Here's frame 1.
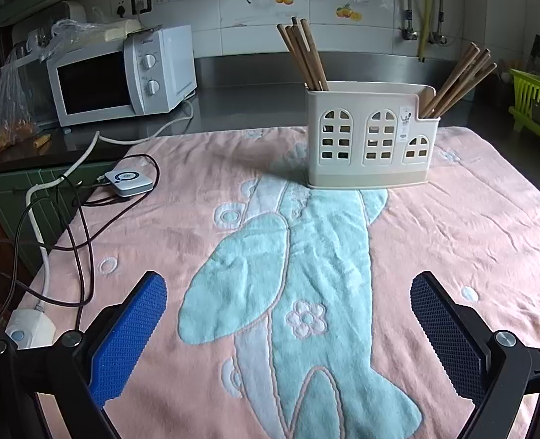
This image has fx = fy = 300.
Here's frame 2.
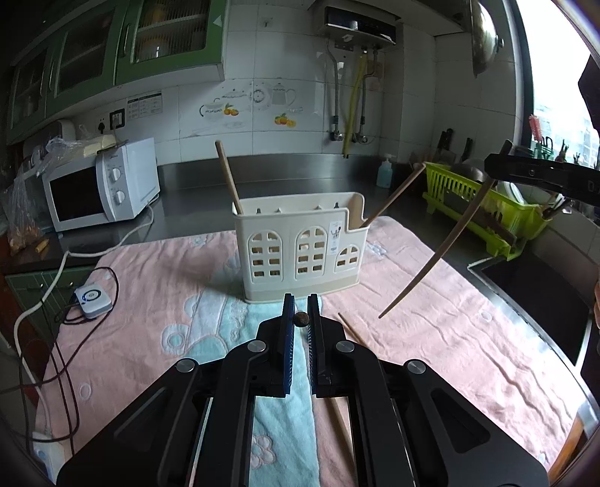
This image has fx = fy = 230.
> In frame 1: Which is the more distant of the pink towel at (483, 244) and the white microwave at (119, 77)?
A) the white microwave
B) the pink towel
A
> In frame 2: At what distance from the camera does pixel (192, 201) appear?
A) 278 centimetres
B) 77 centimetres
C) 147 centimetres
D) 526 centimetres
B
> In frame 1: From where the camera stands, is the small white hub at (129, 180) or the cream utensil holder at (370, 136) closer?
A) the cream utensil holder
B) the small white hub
A
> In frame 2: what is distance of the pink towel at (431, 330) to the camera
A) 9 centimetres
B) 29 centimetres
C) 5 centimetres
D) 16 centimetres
B
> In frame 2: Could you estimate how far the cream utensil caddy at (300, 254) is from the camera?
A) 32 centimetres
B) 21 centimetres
A
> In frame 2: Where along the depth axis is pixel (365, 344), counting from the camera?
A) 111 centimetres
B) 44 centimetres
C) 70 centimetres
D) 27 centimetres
D
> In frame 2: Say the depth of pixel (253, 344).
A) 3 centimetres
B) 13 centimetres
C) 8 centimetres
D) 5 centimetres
C
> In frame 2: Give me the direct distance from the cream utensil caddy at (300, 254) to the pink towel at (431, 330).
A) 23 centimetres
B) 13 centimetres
A
